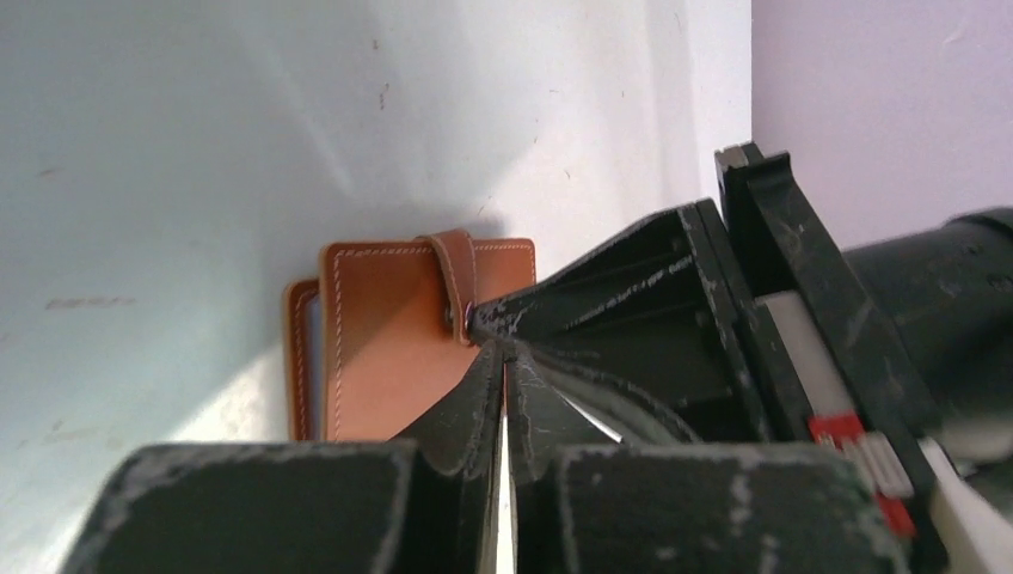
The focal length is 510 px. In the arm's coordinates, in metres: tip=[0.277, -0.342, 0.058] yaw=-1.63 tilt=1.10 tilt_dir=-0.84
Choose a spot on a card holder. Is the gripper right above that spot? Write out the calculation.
Card holder: pixel (381, 352)
Spot straight below the gripper: (503, 350)
Offset right in the picture ~ -0.015 m
Offset up in the picture ~ -0.003 m
Picture right, in the arm's axes = (cos(yaw), sin(yaw)) = (cos(-1.63), sin(-1.63)) = (-0.059, -0.998)
Picture up, in the arm's axes = (-sin(yaw), cos(yaw)) = (0.998, -0.059)
Move = offset right * picture right + offset up * picture up = -0.015 * (-0.059, -0.998) + (-0.003) * (0.998, -0.059) = (-0.002, 0.015) m
Goal = tip + move = (0.277, -0.342) + (-0.002, 0.015) = (0.275, -0.327) m
Length of the move = sqrt((-0.002)**2 + 0.015**2) = 0.015 m
Lined up (within 0.02 m)? 0.015 < 0.02, so yes
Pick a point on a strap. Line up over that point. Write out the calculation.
Strap: pixel (452, 242)
Spot straight below the gripper: (503, 350)
Offset right in the picture ~ 0.013 m (measured parallel to the ground, though from here the point appears left of the landing spot)
Offset up in the picture ~ 0.029 m
Picture right, in the arm's axes = (cos(yaw), sin(yaw)) = (cos(-1.63), sin(-1.63)) = (-0.059, -0.998)
Picture up, in the arm's axes = (-sin(yaw), cos(yaw)) = (0.998, -0.059)
Move = offset right * picture right + offset up * picture up = 0.013 * (-0.059, -0.998) + 0.029 * (0.998, -0.059) = (0.028, -0.015) m
Goal = tip + move = (0.277, -0.342) + (0.028, -0.015) = (0.305, -0.357) m
Length of the move = sqrt(0.028**2 + (-0.015)**2) = 0.032 m
Lined up before the move (within 0.02 m)? 0.032 >= 0.02, so no
